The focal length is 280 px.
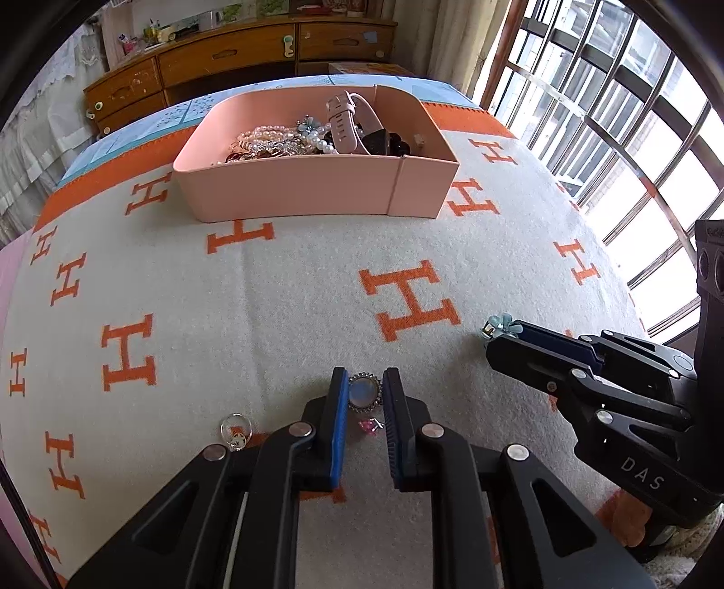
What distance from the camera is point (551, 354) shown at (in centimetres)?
10.0

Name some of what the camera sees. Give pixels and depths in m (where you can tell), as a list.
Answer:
- round white-stone brooch (364,393): 0.123 m
- small ring (236,431)
- pink watch strap (346,123): 0.148 m
- small pink charm (370,426): 0.118 m
- blanket (272,308): 0.142 m
- pink box (317,190): 0.154 m

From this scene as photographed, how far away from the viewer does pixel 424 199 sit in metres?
0.17

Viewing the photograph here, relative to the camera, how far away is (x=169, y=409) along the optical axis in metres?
0.11

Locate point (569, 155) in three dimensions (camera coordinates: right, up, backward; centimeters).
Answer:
(115.4, 83.3, -103.2)

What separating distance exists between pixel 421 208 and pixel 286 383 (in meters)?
0.14

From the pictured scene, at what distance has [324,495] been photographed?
0.342ft

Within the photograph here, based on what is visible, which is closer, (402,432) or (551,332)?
(402,432)

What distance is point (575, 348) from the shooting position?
0.359ft

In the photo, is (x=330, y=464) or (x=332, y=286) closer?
(x=330, y=464)

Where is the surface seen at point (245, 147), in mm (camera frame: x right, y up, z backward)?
(-97, 135, -192)

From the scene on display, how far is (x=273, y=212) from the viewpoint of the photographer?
0.17 m

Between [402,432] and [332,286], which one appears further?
[332,286]

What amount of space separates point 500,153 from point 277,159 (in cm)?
24.9

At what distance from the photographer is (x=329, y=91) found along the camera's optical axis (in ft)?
0.63

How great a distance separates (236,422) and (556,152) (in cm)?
170.4

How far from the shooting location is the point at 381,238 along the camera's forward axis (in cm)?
16.9

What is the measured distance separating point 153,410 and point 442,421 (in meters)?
0.15
